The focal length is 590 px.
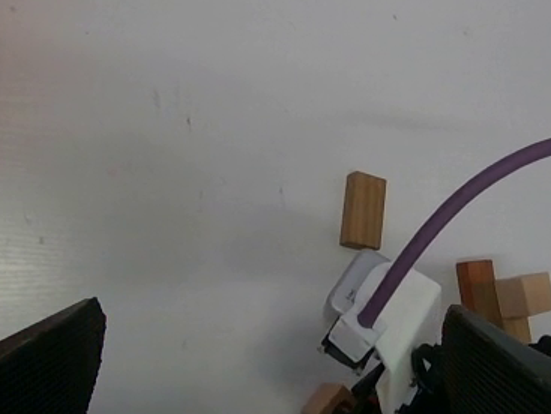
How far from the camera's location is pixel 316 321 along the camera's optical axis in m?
0.446

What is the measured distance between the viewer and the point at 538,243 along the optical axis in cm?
55.5

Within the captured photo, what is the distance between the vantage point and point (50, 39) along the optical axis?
16.25 inches

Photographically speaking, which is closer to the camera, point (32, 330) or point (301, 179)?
point (32, 330)

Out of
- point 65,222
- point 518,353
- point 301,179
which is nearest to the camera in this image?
point 518,353

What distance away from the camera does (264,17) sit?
0.485 metres

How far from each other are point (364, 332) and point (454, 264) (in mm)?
271

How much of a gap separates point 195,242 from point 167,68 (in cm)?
13.1

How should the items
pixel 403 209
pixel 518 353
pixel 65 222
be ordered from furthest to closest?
1. pixel 403 209
2. pixel 65 222
3. pixel 518 353

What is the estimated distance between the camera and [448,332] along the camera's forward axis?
0.138m

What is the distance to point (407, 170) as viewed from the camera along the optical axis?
0.511 metres

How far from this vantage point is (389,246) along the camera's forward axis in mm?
487

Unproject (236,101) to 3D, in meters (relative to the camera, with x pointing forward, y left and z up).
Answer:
(0.459, 0.030, 0.081)

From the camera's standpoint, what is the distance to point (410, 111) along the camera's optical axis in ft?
1.723

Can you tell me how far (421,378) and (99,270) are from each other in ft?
0.718

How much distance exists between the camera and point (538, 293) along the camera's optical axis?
443 millimetres

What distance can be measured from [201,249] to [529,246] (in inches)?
12.60

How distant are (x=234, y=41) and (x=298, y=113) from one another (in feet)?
0.244

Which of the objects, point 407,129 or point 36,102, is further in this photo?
point 407,129

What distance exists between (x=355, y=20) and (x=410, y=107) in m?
0.090

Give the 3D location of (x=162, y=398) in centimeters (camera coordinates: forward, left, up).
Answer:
(39.1, 7.6, -12.9)

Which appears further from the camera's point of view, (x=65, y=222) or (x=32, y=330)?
(x=65, y=222)

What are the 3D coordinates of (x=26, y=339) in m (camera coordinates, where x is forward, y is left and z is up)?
(0.113, 0.048, -0.026)
